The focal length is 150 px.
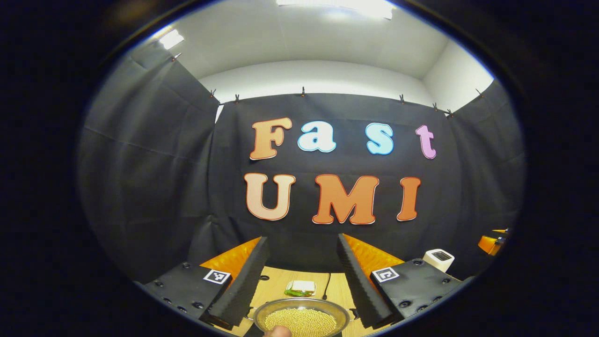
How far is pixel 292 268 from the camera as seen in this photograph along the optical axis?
74.4cm

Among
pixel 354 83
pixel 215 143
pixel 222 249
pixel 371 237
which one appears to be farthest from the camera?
pixel 354 83

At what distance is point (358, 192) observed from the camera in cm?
78.1

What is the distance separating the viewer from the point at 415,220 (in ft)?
2.263

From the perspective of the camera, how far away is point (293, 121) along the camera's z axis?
95.2 centimetres

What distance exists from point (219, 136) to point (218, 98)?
1.763 feet

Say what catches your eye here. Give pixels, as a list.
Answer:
- dark cable (325,296)
- steel pot (299,319)
- sandwich (299,288)
- white toaster (439,259)

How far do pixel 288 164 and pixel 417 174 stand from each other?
2.764ft

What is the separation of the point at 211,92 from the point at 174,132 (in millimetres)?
574

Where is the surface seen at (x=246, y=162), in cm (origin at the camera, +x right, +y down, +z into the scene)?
(-34.6, -5.4, 93.9)

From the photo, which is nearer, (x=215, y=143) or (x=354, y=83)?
(x=215, y=143)

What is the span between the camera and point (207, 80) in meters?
1.372

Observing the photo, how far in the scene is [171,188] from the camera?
56.6cm

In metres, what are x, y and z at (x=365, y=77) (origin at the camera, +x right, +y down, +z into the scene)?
(0.666, -1.057, 1.126)

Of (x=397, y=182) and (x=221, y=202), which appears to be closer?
(x=397, y=182)

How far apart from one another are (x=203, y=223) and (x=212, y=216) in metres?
0.092

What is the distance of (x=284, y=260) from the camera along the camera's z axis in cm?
76.2

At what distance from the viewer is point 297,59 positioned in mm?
1374
